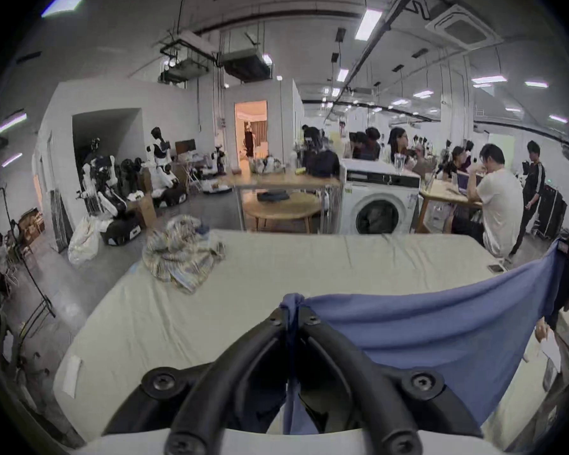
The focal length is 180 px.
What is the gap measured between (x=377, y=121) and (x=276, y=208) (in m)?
7.386

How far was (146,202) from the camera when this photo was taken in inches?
92.04

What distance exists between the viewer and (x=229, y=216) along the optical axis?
8.468 ft

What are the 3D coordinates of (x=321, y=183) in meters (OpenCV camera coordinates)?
(0.260, -0.311, 1.243)

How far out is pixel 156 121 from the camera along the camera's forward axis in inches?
133.37

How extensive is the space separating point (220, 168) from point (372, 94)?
715.4cm

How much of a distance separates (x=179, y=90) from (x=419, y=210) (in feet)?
20.913

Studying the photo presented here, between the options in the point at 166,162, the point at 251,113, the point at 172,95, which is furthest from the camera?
the point at 251,113

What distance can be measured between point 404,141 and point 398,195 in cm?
97.2

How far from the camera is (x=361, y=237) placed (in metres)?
0.875

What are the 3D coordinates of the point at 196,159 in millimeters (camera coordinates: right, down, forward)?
(-2179, -1675, 3930)

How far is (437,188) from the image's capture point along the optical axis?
3.753 ft

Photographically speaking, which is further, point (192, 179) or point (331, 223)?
point (192, 179)

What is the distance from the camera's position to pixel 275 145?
5569 millimetres

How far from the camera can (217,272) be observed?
653 millimetres

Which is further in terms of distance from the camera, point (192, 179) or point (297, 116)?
point (297, 116)

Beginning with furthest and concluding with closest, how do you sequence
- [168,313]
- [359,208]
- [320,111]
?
[320,111] > [359,208] > [168,313]

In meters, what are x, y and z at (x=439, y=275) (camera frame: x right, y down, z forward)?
(0.648, 0.202, 0.552)

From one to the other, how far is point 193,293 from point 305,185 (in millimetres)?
997

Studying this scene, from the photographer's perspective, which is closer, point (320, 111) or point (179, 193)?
point (179, 193)

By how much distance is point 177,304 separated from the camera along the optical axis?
1.632 ft

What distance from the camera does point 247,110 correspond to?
213.40 inches

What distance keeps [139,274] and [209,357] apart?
51.7 cm
